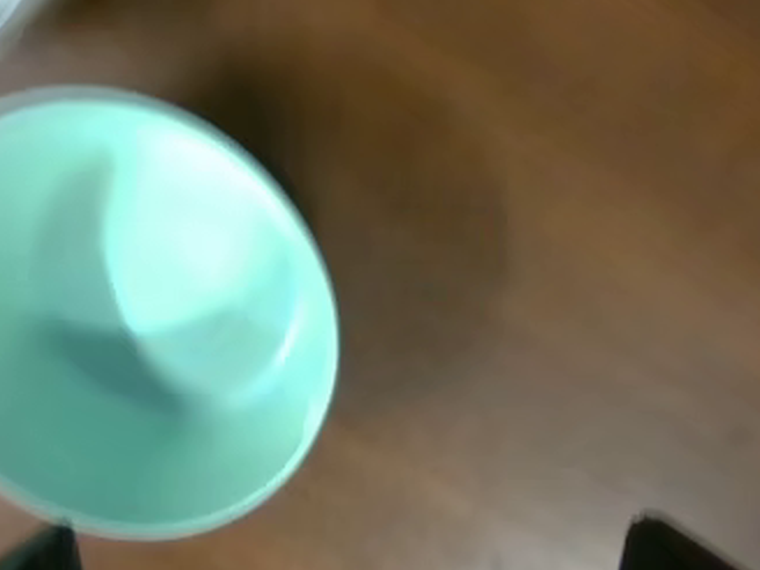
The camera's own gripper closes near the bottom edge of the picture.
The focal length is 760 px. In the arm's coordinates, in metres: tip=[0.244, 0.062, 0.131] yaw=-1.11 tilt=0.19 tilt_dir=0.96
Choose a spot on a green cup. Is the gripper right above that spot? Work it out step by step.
Green cup: at (110, 316)
Spot straight below the gripper: (401, 271)
Offset right in the picture ≈ -0.092 m
Offset up in the picture ≈ -0.017 m
Picture right, in the arm's axes = (cos(yaw), sin(yaw)) = (cos(-1.11), sin(-1.11)) = (0.445, -0.896)
Picture up, in the arm's axes = (-sin(yaw), cos(yaw)) = (0.896, 0.445)
Move = offset right × picture right + offset up × picture up = -0.092 × (0.445, -0.896) + (-0.017) × (0.896, 0.445) = (-0.056, 0.075) m
New position = tip + move = (0.244, 0.062) + (-0.056, 0.075) = (0.188, 0.137) m
Length of the move = √((-0.056)² + 0.075²) = 0.094 m
Lined up (within 0.02 m)? 0.094 ≥ 0.02, so no
